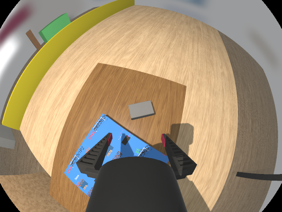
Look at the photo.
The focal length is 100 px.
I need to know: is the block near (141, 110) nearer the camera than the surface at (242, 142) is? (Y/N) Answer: Y
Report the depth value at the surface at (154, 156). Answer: 20.1 cm
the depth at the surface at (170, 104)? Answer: 27.1 cm
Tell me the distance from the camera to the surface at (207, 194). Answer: 17.0 cm
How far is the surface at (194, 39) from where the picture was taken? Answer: 40.9 cm
